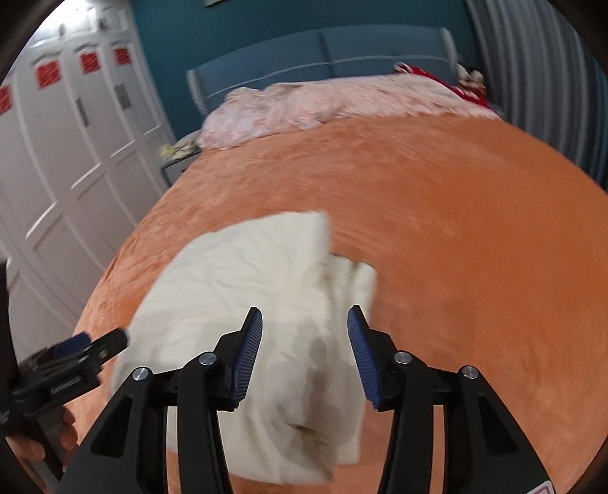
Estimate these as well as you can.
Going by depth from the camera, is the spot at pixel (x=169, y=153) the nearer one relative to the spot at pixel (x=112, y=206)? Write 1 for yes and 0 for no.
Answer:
0
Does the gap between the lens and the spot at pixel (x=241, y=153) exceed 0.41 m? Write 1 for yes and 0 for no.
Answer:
1
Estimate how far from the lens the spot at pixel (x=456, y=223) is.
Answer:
0.349 m
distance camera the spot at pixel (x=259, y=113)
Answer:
1.076 m
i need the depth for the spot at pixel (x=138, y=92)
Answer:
1.163 m
